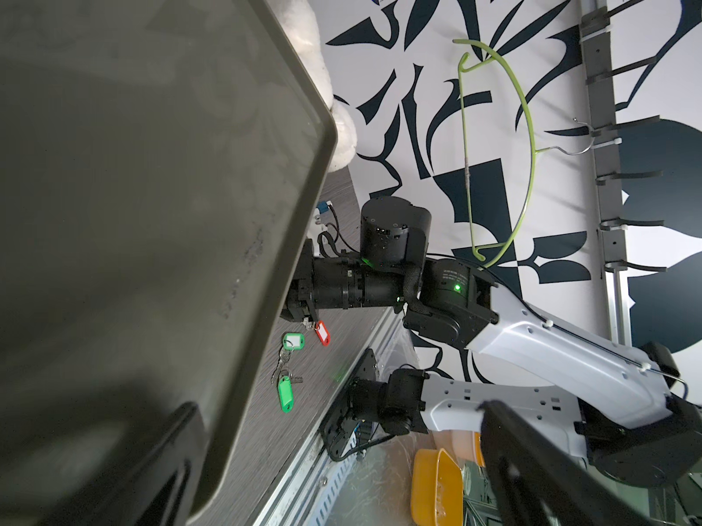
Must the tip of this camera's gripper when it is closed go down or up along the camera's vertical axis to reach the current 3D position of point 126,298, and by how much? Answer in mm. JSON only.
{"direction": "up", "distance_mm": 37}

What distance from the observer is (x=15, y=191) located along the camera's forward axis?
0.068 meters

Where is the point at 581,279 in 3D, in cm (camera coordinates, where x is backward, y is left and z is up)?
(-61.7, -46.2, -3.0)

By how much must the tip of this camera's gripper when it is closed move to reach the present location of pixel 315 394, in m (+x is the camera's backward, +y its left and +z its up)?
(-0.385, 0.054, -0.152)

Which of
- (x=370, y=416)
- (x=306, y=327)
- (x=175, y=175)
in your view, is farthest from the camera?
(x=370, y=416)

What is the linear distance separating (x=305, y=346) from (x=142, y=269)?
15.74 inches

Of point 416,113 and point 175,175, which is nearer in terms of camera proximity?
point 175,175

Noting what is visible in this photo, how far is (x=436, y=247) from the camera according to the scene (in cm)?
72.2

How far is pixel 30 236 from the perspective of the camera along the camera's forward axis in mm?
70

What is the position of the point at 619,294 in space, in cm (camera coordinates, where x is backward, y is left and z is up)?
(-57.3, -49.7, -5.4)

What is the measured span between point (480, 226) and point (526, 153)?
6.15 inches

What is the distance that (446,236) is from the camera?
70.1 centimetres

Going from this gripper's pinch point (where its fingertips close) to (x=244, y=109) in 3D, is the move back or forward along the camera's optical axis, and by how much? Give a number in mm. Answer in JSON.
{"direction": "forward", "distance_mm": 34}

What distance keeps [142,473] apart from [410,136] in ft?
2.256

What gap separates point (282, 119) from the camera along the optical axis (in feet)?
0.505

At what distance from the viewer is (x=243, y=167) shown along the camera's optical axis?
130mm

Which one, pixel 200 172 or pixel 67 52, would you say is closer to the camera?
pixel 67 52

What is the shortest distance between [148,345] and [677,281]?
0.773 m

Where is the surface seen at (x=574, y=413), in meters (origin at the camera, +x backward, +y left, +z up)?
(-0.365, -0.262, -0.166)

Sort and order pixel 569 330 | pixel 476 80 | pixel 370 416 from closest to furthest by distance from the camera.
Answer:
pixel 569 330
pixel 370 416
pixel 476 80

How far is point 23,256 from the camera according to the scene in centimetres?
6.9

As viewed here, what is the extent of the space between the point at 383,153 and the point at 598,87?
38.3 centimetres

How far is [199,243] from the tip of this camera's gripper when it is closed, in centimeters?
7.7

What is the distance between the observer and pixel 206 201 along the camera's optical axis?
0.370ft

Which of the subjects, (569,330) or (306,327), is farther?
(306,327)

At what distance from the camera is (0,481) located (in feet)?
0.208
